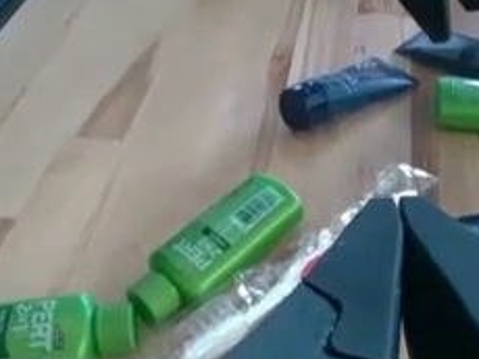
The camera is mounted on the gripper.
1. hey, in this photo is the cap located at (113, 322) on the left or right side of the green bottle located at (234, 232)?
left
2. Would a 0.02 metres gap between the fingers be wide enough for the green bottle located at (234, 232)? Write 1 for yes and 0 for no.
0
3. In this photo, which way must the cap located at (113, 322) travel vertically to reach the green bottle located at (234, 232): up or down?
up
